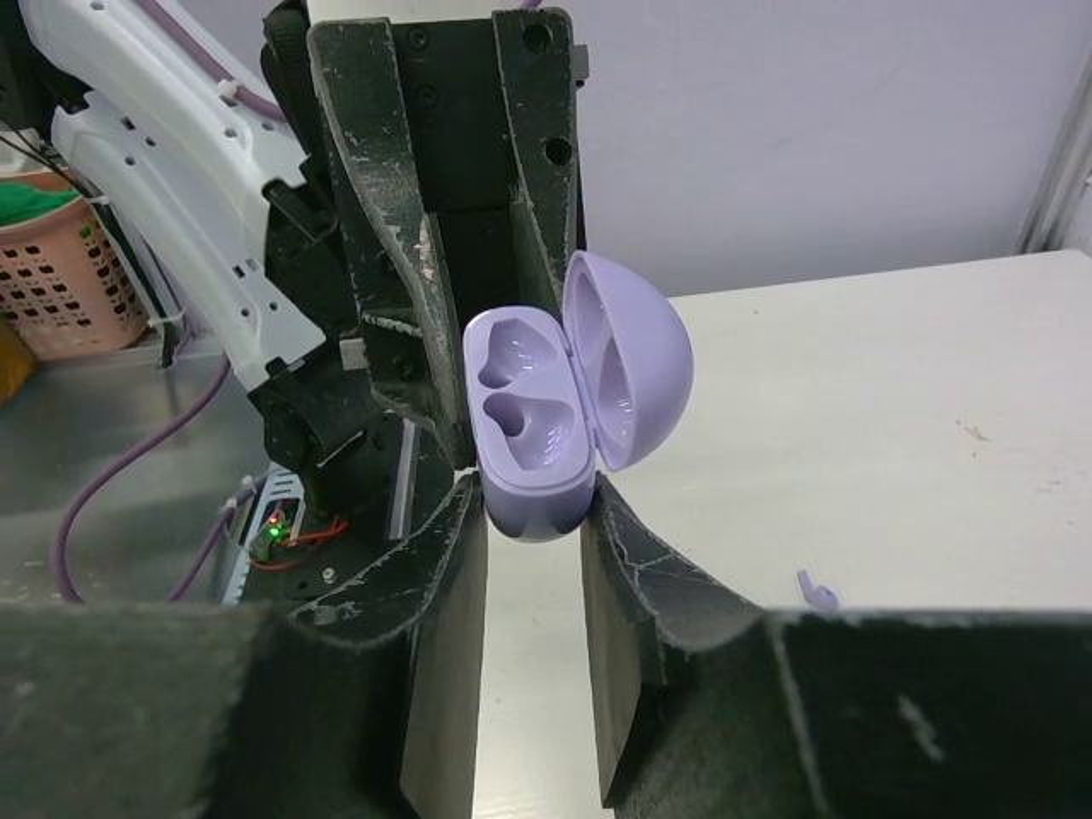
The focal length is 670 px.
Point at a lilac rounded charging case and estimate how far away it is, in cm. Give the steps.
Location: (555, 393)
Opposite edges: (480, 468), (656, 292)
Apparent size = √((656 - 480)² + (468 - 292)²) = 249 px
Actual size ≈ 4.3 cm
Depth = focal length · actual size / apparent size = 670 · 4.3 / 249 = 11.6 cm
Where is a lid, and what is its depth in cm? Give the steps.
Location: (627, 333)
Opposite edges: (606, 260), (657, 445)
Apparent size = √((657 - 606)² + (445 - 260)²) = 192 px
Actual size ≈ 3.4 cm
Depth = focal length · actual size / apparent size = 670 · 3.4 / 192 = 11.9 cm
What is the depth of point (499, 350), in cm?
13.2
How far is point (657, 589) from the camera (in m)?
0.084
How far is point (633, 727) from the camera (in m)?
0.069
